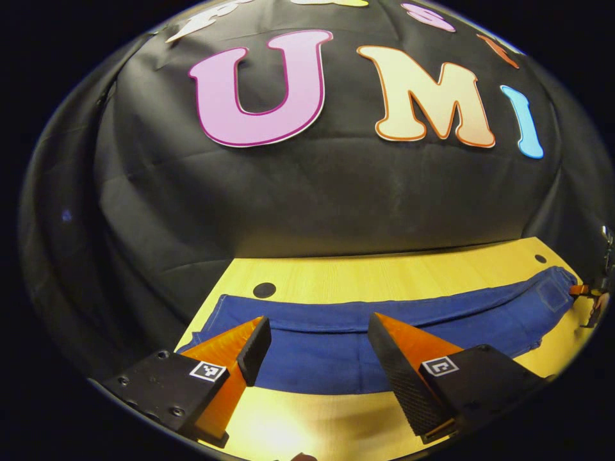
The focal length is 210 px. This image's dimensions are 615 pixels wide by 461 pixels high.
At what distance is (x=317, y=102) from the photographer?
12.02 inches

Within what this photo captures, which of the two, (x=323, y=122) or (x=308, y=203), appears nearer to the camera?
(x=323, y=122)

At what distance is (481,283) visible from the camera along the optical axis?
1.102 feet

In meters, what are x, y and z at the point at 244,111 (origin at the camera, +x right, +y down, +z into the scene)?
(-0.122, -0.256, 0.313)

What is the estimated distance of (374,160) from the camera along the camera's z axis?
374 mm

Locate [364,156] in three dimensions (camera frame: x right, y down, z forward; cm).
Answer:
(11.0, -16.7, 37.0)

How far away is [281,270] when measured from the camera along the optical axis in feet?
1.664

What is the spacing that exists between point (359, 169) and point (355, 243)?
209 mm

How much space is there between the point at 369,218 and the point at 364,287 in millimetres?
177

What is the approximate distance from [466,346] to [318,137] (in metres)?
0.496

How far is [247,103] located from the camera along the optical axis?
30.5 centimetres

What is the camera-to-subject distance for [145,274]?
20.99 inches

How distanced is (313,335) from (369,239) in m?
0.295

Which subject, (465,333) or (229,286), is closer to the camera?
(465,333)

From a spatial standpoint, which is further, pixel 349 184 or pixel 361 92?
pixel 349 184

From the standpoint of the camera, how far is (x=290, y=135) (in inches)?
13.66

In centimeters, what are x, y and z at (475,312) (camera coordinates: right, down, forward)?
(31.6, 17.6, 26.1)

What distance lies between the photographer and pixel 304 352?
26.2 centimetres

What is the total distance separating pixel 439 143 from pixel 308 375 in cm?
54.0

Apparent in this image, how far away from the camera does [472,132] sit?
30.5cm

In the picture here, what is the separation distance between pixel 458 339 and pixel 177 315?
82.7 centimetres
